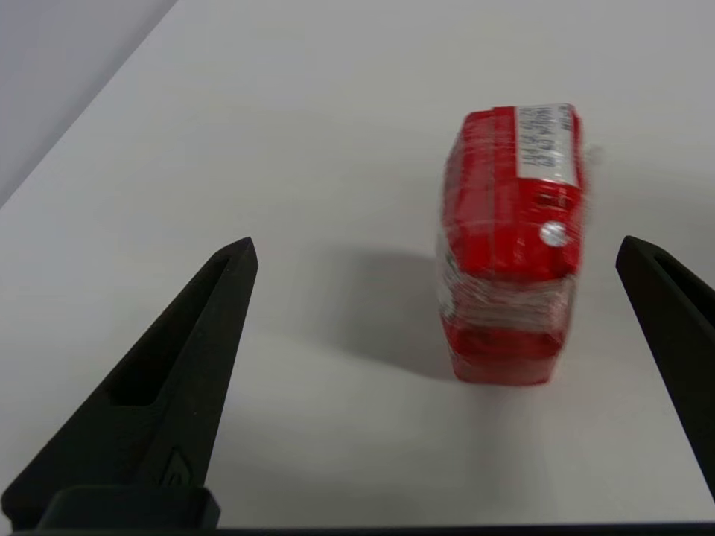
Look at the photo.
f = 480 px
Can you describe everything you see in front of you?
A shiny red package with a white printed label near its top is on a plain, pale surface. Black gripper fingers reach in from the left and right sides, with the package between them. Nothing else is on the visible part of the surface.
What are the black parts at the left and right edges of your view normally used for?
They are gripper fingers, used for grasping and holding objects.
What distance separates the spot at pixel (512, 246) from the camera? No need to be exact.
4in.
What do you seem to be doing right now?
Reaching to grasp a red package
